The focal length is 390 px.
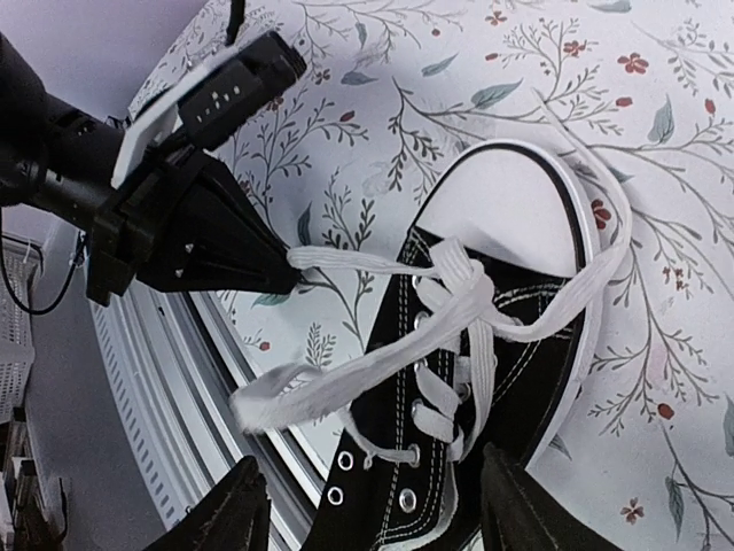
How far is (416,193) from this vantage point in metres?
0.205

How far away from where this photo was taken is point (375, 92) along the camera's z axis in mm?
238

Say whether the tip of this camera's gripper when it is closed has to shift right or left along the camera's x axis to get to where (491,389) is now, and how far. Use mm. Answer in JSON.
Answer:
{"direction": "right", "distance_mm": 44}

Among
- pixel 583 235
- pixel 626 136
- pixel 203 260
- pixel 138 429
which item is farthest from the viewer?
pixel 138 429

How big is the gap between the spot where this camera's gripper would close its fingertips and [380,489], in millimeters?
58

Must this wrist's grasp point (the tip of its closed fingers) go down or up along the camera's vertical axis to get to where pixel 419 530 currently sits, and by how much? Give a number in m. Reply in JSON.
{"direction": "down", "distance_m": 0.042}

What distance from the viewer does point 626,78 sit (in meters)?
0.158

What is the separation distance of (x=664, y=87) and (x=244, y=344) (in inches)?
11.37

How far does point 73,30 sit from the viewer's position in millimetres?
402

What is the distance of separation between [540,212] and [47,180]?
0.221 m

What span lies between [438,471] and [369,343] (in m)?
0.063

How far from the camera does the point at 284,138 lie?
0.885 ft

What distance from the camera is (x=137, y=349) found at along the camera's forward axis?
0.305 metres

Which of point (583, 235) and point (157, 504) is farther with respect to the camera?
point (157, 504)

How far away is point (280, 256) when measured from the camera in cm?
20.7

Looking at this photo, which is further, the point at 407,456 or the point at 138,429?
the point at 138,429

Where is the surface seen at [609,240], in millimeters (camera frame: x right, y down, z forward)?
(107, -15, 151)

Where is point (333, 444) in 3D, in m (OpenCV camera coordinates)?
(-0.019, 0.091, 0.194)

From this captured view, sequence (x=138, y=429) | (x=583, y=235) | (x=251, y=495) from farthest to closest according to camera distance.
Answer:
1. (x=138, y=429)
2. (x=583, y=235)
3. (x=251, y=495)

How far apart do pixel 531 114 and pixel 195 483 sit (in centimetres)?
32.0

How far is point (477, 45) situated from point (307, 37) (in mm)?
160

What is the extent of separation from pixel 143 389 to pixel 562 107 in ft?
1.198

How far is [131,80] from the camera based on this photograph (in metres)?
0.522

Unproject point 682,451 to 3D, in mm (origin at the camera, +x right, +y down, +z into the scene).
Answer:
(130, 74, 114)

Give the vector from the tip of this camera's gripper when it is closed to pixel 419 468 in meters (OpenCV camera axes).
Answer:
(0.017, 0.019, 0.037)

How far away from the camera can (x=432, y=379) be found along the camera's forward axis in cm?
13.6
